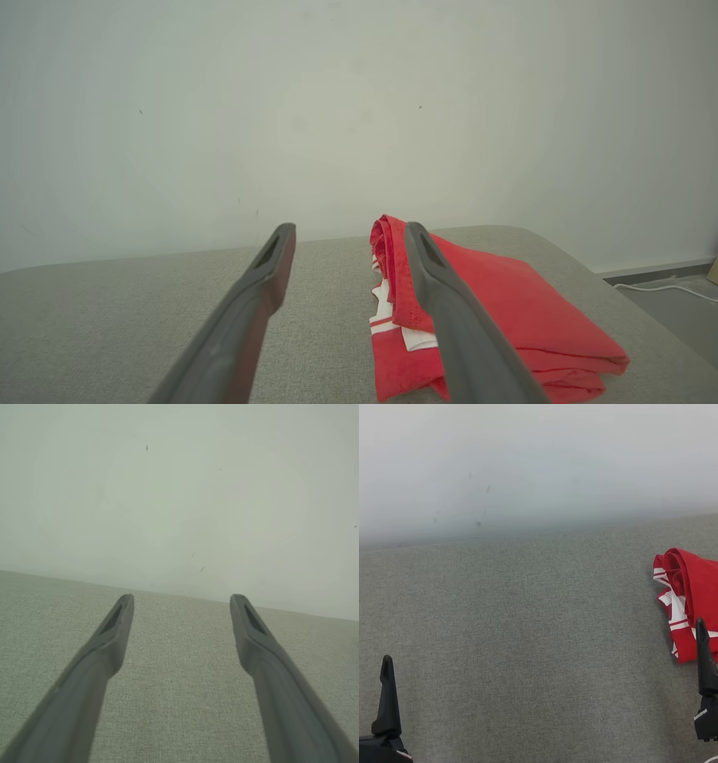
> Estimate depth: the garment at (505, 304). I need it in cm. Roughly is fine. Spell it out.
twenty-three centimetres
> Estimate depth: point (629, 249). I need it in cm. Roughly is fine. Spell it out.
seventy centimetres
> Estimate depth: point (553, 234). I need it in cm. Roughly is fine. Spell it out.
sixty-seven centimetres
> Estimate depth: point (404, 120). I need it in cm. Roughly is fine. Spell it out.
fifty-six centimetres
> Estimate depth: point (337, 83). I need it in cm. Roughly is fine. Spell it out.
fifty-three centimetres
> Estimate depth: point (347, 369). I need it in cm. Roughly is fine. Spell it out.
twenty-four centimetres
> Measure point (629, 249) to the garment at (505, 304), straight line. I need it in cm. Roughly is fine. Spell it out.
seventy-six centimetres
